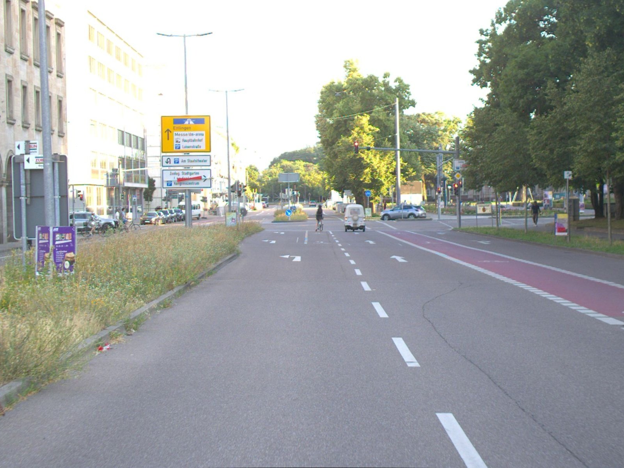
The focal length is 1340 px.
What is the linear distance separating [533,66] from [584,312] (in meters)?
48.8

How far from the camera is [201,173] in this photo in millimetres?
53319

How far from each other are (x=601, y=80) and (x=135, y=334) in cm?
3440

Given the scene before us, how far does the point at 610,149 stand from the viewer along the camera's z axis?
157ft

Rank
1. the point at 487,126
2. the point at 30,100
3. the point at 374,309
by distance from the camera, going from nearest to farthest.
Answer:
the point at 374,309, the point at 30,100, the point at 487,126

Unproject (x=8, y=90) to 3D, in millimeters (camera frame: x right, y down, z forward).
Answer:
(-15722, -7386, 69304)

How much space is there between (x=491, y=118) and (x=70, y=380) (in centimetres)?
6900

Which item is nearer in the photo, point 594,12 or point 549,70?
point 594,12

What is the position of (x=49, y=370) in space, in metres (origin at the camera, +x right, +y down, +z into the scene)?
(-2.20, 1.14, 11.23)

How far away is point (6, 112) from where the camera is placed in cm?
6923

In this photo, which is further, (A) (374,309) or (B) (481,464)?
(A) (374,309)

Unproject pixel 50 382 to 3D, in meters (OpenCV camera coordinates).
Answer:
(-2.20, 1.24, 11.24)

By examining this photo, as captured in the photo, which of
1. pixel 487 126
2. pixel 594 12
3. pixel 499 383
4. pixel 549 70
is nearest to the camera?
pixel 499 383

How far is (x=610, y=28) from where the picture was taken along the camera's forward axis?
50.8 meters

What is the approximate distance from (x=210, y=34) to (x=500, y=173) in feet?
91.0

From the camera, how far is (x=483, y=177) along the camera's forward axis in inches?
3083

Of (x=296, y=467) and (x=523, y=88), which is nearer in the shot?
(x=296, y=467)

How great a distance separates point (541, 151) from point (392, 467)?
60.7 m

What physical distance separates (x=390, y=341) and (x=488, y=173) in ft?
207

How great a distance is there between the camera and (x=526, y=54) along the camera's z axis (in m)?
69.6

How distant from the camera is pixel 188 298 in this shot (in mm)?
22837

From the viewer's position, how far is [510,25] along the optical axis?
7858cm

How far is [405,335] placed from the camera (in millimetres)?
16771
